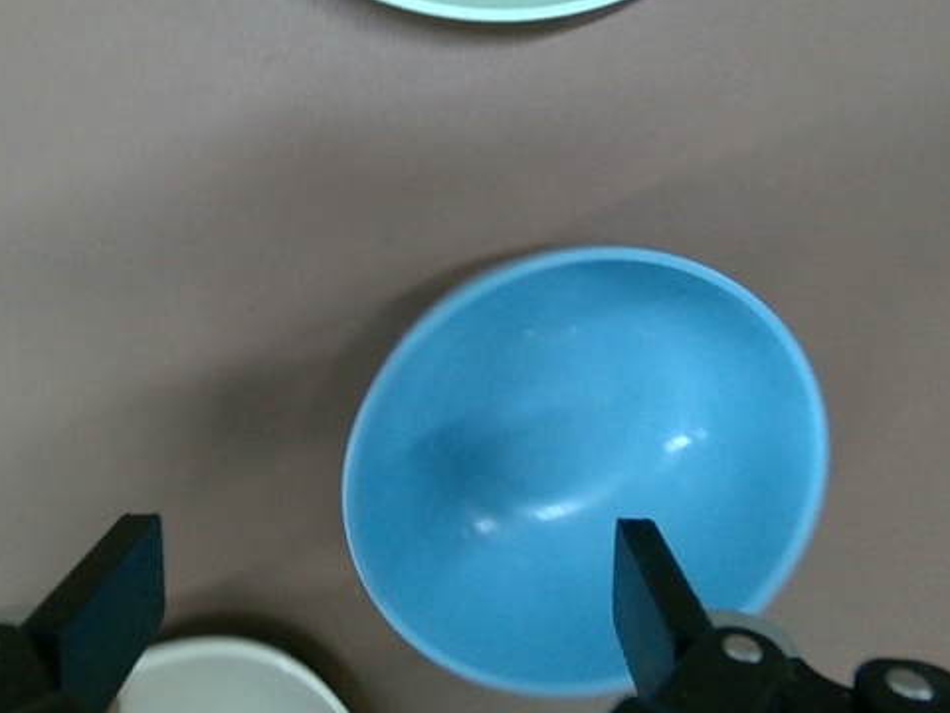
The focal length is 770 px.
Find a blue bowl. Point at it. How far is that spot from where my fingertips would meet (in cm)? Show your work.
Where the fingertips would meet: pixel (391, 536), depth ~ 16.4 cm
Blue bowl: pixel (588, 387), depth ~ 24.7 cm
Forward = object depth - fingertip depth = 24.7 - 16.4 = 8.3 cm
Right of the fingertips ~ 5.8 cm
Down from the fingertips ~ -1.7 cm
Distance = sqrt(forward**2 + right**2 + down**2) = sqrt(8.3**2 + 5.8**2 + (-1.7)**2) = 10.3 cm
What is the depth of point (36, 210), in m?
0.229
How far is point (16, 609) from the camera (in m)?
0.254
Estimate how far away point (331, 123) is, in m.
0.232
